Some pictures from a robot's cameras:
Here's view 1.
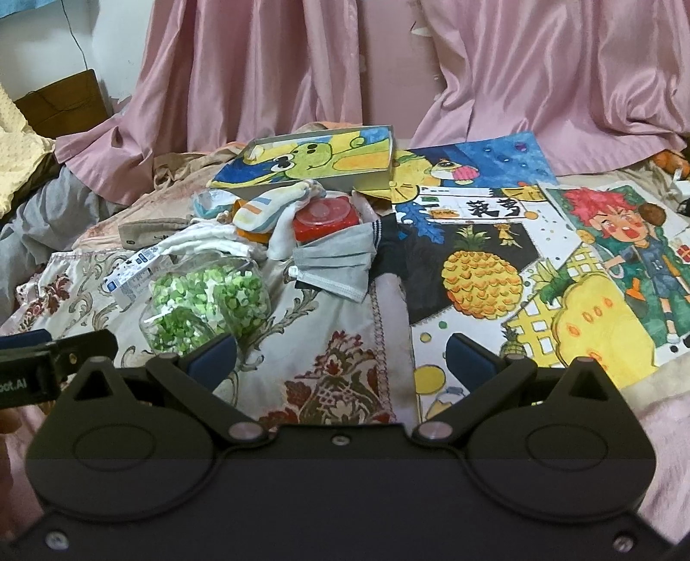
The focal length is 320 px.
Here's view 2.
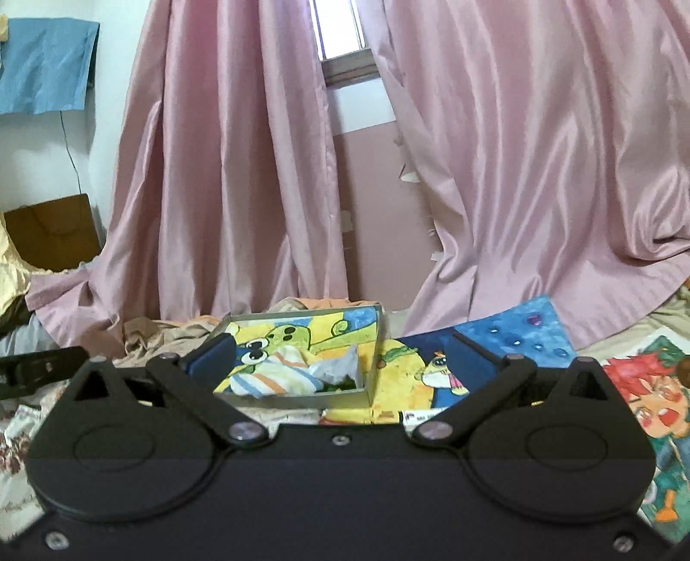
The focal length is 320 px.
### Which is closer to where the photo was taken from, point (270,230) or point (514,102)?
That's point (514,102).

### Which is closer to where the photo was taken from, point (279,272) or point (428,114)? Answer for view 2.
Looks like point (428,114).

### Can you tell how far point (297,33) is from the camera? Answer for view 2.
That's 675 millimeters.

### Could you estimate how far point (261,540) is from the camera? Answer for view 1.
I'd estimate 34 millimeters.

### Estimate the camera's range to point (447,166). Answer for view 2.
Around 667 millimeters.

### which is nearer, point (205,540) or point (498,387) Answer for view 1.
It's point (205,540).

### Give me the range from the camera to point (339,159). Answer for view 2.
It's 825 millimeters away.

